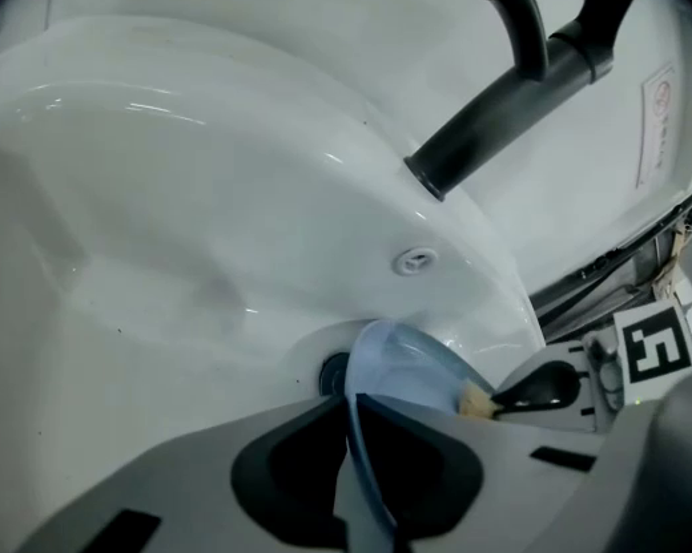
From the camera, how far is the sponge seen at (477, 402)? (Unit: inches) 6.4 in
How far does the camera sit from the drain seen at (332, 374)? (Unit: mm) 146 mm
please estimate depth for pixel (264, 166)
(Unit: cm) 8.0 cm
